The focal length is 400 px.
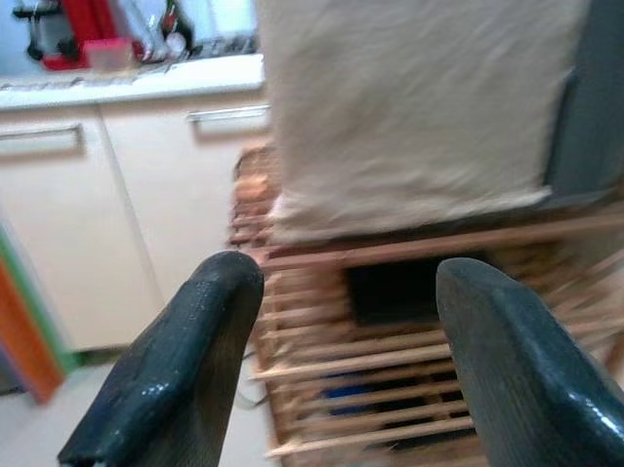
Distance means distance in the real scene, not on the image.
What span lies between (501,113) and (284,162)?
0.779 feet

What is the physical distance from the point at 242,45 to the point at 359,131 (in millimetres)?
845

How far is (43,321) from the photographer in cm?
104.8

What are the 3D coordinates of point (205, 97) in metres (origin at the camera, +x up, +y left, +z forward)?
(0.295, 0.229, 0.861)

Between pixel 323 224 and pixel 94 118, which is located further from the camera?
pixel 94 118

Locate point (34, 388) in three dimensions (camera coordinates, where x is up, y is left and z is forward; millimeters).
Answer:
(-411, 733, 1058)

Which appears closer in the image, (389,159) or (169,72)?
(389,159)

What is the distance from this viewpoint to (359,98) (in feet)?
1.316

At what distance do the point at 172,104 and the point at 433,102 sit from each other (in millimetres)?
641

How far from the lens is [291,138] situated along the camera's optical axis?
16.59 inches

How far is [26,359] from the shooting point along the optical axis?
1011 millimetres

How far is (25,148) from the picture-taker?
876mm

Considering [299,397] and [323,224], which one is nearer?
[323,224]

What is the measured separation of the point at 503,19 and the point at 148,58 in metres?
1.050

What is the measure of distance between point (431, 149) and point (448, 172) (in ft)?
0.118

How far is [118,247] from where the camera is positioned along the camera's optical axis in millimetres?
1009

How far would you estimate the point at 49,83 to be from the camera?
37.22 inches

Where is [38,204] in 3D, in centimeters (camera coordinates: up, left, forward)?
(6.8, 63.9, 93.3)

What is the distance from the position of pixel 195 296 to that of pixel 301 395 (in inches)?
33.01

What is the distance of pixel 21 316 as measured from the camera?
3.251 ft

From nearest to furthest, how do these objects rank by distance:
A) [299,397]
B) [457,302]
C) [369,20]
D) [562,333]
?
[562,333], [457,302], [369,20], [299,397]

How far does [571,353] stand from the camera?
6.0cm

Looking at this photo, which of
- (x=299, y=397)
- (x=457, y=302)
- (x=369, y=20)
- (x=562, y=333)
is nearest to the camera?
(x=562, y=333)
